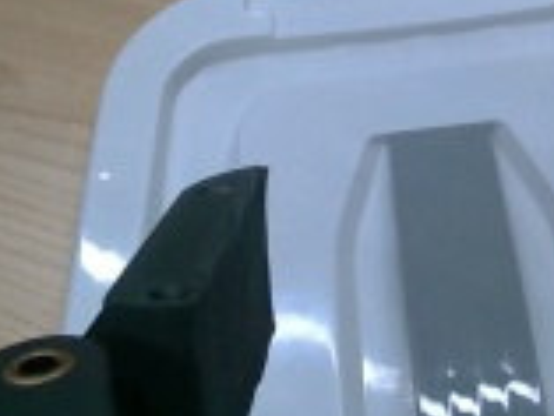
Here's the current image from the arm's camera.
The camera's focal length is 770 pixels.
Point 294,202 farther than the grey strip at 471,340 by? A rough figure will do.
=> Around 1 in, I think.
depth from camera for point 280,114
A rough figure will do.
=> Roughly 8 in from the viewpoint.
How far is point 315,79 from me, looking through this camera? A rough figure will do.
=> 8 in.
